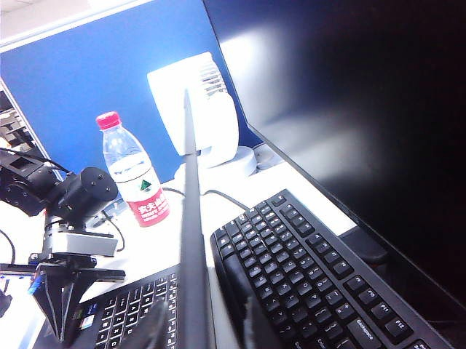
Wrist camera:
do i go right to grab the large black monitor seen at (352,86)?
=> yes
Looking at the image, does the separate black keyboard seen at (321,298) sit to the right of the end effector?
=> yes
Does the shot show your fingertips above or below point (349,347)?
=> above
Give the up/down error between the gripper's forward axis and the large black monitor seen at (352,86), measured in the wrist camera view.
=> 28mm up
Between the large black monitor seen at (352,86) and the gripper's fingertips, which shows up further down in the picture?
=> the gripper's fingertips
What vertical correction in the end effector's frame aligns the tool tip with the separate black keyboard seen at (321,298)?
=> 188mm down
